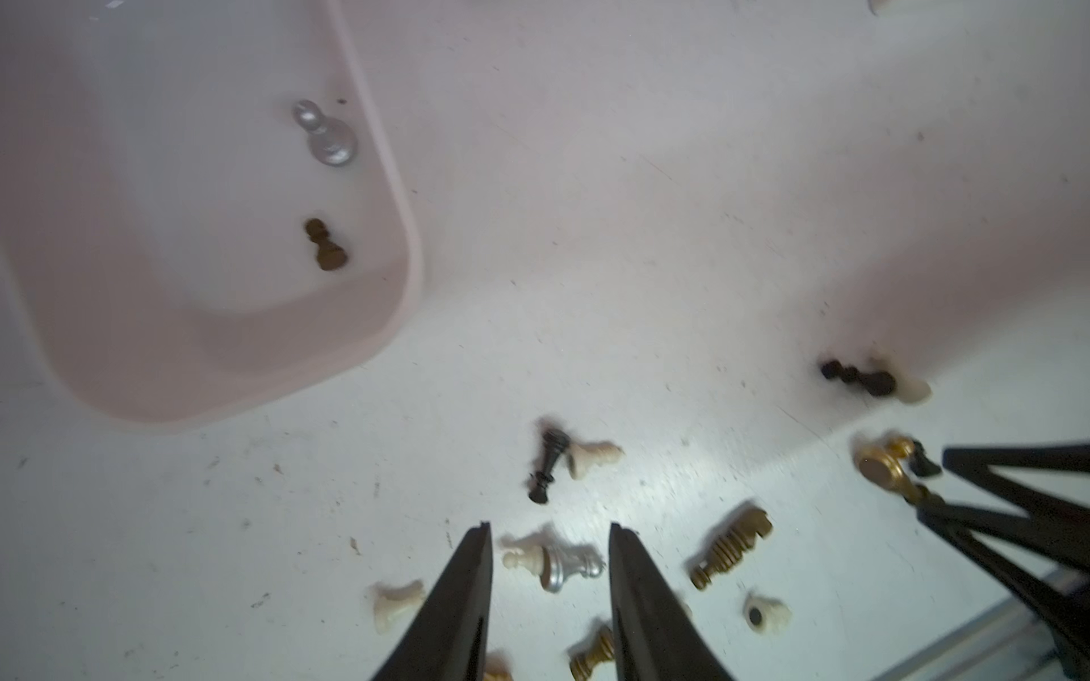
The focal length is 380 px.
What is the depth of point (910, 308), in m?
0.274
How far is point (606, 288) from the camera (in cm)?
24.9
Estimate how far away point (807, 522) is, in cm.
26.4
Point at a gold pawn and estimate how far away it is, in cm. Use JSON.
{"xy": [751, 526], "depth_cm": 24.8}
